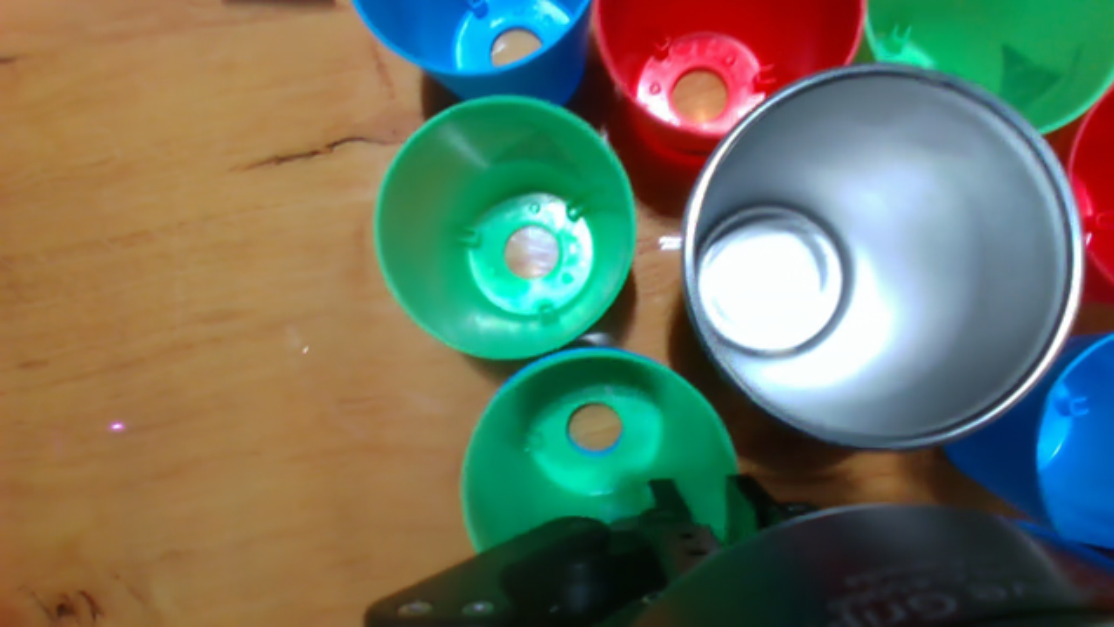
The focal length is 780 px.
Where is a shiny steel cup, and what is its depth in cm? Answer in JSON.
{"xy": [883, 241], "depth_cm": 28.1}
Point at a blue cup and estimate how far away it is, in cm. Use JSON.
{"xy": [442, 33], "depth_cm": 30.9}
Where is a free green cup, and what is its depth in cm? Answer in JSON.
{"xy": [563, 469], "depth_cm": 30.1}
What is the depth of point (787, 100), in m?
0.191
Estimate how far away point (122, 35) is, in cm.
32.5
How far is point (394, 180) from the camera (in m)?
0.235
